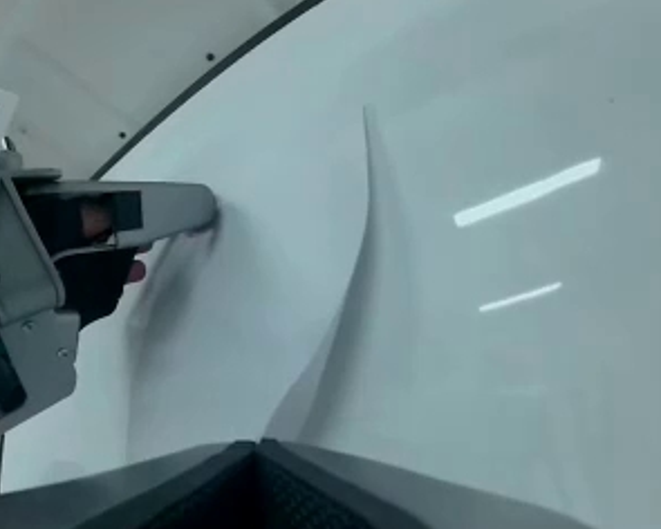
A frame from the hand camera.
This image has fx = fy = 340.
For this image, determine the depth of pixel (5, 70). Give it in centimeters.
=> 157.6 centimeters
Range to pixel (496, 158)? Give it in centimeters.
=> 13.7 centimeters
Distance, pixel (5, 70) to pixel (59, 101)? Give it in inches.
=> 19.3 inches
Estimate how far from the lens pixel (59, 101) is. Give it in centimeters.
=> 197.0 centimeters
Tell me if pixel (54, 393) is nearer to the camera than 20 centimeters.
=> yes
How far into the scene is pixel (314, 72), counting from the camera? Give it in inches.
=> 8.4 inches
